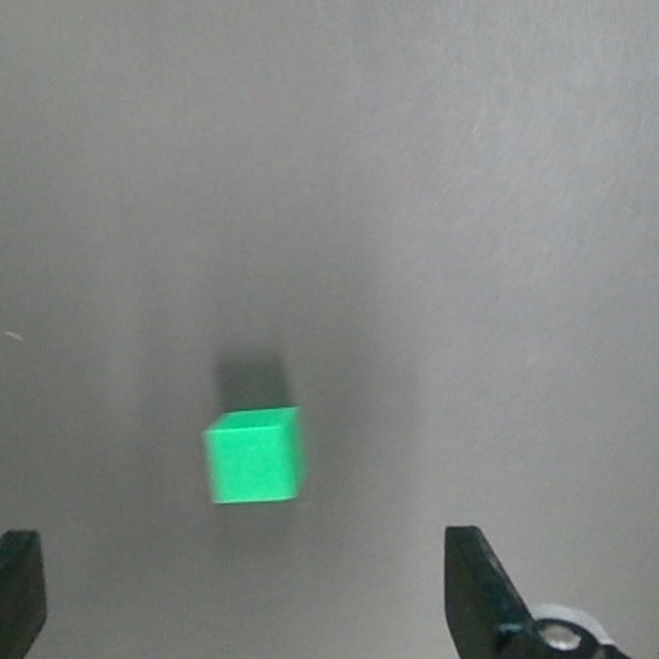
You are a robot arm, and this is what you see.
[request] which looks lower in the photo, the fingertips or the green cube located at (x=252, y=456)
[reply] the fingertips
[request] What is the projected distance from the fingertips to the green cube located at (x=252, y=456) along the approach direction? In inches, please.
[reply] 5.9
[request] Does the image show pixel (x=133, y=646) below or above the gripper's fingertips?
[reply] below
